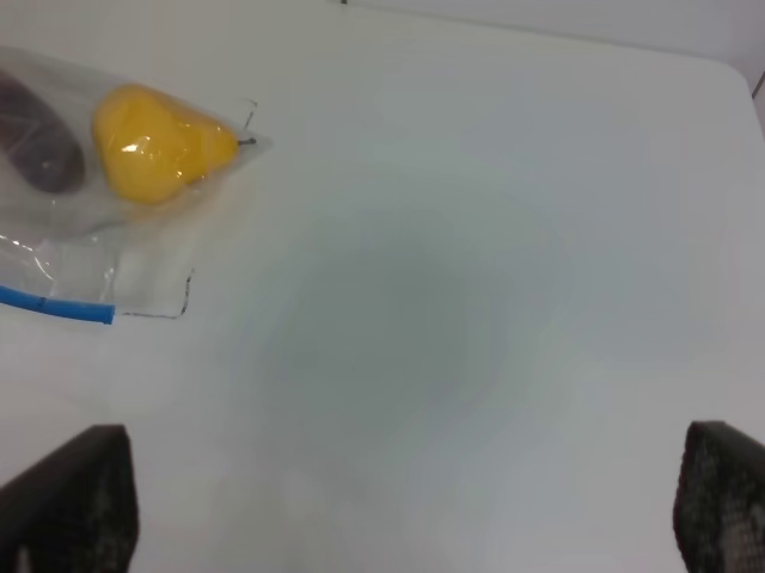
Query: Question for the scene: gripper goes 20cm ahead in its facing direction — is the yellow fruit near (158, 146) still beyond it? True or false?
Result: True.
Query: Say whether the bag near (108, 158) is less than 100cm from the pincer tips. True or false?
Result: True.
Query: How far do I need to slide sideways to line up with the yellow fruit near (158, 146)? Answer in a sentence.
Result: It's 15.2cm to the left.
